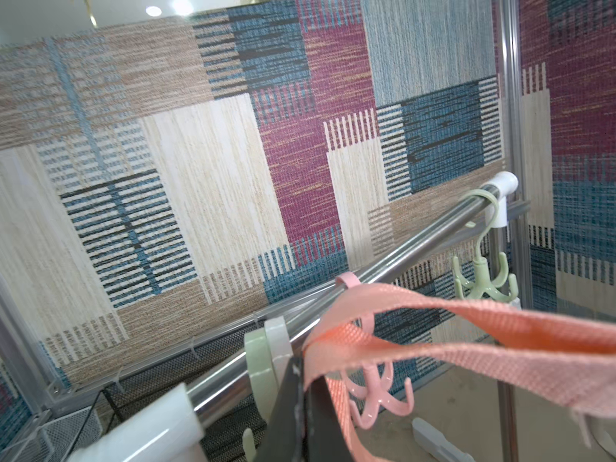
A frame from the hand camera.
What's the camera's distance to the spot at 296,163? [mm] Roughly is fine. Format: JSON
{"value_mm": 528}

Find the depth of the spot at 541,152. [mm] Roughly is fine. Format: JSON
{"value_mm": 684}

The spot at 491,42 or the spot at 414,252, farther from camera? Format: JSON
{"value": "spot at 491,42"}

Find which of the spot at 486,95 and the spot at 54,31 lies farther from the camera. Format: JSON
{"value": "spot at 486,95"}

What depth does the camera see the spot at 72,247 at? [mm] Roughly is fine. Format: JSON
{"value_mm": 421}

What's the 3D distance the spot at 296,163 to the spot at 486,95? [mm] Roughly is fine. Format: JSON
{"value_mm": 575}

